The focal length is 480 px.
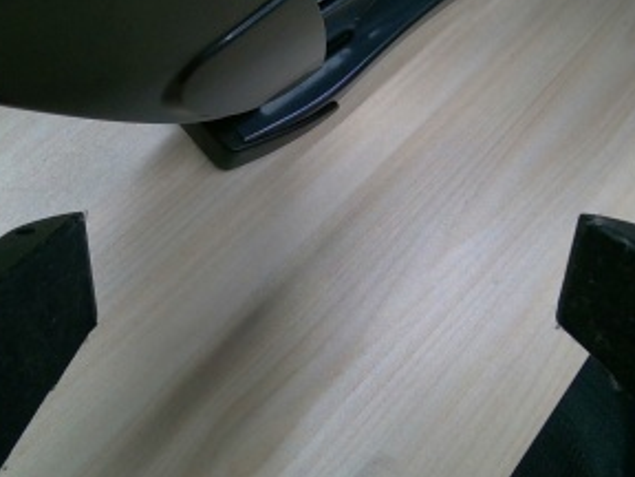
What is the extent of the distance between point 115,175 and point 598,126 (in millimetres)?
201

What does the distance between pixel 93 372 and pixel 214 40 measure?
0.350ft

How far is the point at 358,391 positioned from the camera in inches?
6.34

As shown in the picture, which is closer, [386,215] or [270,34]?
[270,34]

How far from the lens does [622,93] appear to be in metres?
0.222

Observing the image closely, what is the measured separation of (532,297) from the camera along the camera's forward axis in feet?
0.611

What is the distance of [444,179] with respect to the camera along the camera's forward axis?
18.7 centimetres

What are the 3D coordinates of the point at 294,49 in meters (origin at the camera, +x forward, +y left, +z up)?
(0.113, 0.006, 0.045)

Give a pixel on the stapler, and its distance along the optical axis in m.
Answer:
[100, 32], 0.064 m

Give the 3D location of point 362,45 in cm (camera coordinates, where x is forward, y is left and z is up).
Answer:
(17.7, -1.7, 7.2)

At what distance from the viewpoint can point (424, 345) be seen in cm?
17.1

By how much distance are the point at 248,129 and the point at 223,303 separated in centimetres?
5.9

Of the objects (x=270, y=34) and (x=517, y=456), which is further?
(x=517, y=456)

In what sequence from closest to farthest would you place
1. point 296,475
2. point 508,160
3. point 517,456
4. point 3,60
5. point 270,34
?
point 3,60 → point 270,34 → point 296,475 → point 517,456 → point 508,160

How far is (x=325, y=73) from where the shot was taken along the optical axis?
17.2 centimetres

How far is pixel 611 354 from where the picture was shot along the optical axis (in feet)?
0.280

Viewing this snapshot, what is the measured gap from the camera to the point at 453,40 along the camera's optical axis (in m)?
0.204

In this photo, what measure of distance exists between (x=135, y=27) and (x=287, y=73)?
0.065 m
